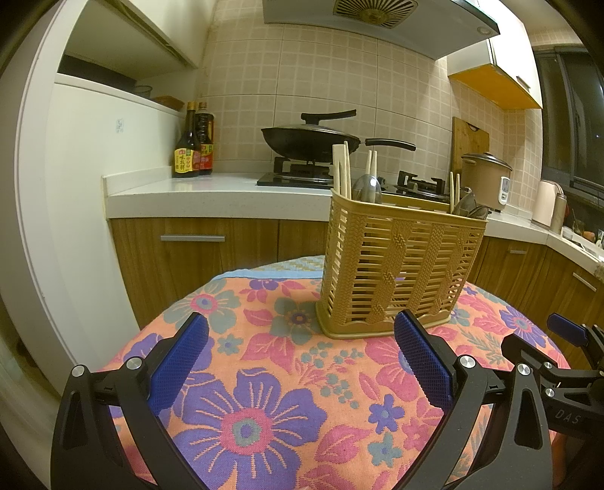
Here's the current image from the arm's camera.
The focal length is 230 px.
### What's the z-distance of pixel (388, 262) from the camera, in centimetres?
Roughly 20 centimetres from the viewpoint.

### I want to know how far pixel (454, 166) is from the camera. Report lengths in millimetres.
About 977 millimetres from the camera.

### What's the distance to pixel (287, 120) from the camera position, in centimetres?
Maybe 88 centimetres.

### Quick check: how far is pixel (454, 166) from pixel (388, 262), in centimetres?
Approximately 116 centimetres.

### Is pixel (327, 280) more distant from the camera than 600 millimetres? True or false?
false

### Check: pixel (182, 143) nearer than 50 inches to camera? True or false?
true

